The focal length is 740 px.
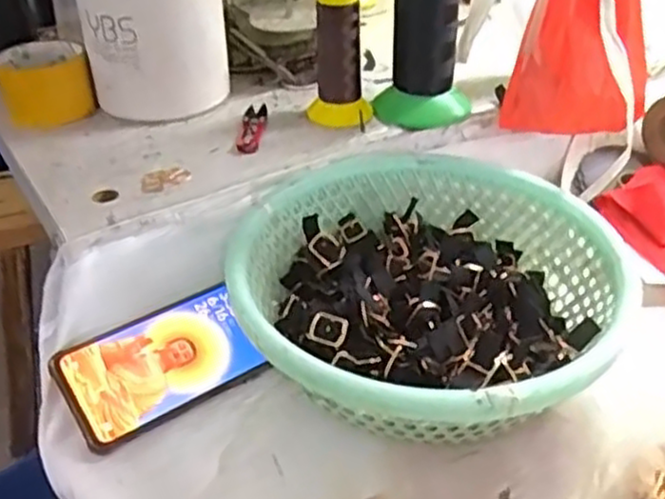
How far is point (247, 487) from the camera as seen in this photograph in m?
0.46

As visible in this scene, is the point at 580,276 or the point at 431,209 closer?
the point at 580,276

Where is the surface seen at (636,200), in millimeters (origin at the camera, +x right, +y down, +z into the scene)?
(272, -44, 654)

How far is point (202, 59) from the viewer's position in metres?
0.77

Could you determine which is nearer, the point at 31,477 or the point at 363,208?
the point at 363,208

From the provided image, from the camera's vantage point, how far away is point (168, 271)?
58.0 cm

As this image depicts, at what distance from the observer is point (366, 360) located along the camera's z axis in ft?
1.49

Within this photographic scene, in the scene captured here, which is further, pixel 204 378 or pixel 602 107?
pixel 602 107

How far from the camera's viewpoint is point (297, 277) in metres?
0.57

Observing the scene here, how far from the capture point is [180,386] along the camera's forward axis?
1.710 feet

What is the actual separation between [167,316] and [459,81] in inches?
14.50

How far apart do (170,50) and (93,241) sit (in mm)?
283

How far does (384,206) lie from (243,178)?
0.403 ft

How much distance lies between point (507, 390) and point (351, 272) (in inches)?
7.06

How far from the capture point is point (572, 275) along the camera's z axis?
0.55 meters

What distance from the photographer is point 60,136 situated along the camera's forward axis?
0.72m

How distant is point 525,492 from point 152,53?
0.55m

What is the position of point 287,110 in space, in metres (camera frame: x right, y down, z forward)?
(-0.044, -0.135, 0.720)

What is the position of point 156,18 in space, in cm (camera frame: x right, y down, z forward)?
(-16.9, -22.1, 70.7)

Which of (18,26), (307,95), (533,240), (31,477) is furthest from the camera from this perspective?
(31,477)

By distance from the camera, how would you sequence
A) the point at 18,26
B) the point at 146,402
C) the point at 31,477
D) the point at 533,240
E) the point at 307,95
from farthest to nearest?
the point at 31,477 > the point at 18,26 > the point at 307,95 > the point at 533,240 > the point at 146,402

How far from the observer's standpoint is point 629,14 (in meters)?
0.59

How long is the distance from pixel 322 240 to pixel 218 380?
128 millimetres
